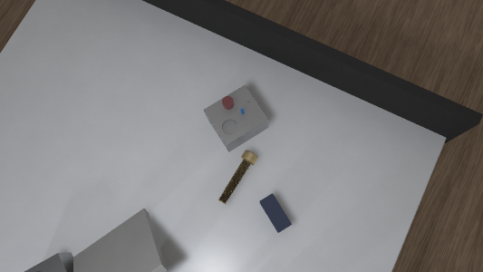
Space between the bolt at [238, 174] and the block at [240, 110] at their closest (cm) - 2 cm
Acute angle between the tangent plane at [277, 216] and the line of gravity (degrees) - 90 deg
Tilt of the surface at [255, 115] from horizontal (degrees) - 0 deg
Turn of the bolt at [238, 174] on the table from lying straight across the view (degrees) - 58 deg
